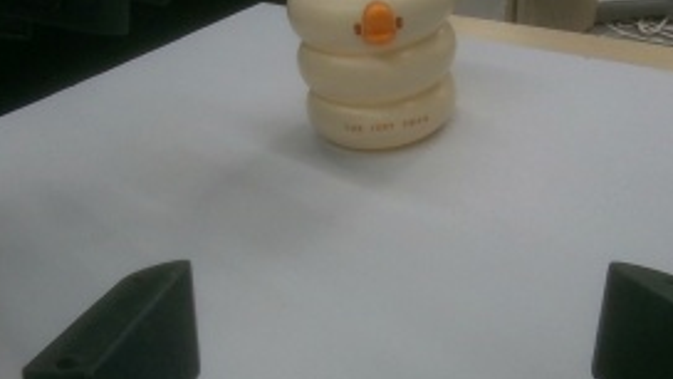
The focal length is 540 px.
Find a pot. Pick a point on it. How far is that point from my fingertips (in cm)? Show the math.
Where the fingertips would meet: pixel (388, 283), depth: about 11.2 cm
Pot: pixel (379, 60), depth: about 31.0 cm
Ahead = object depth - fingertip depth = 31.0 - 11.2 = 19.8 cm
Right of the fingertips: about 1.1 cm
Down from the fingertips: about -11.7 cm
Straight-line distance = sqrt(ahead^2 + right^2 + down^2) = sqrt(19.8^2 + 1.1^2 + (-11.7)^2) = 23.0 cm
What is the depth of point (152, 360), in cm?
8.0
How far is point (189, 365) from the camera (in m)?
0.09
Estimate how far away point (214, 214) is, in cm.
32.5
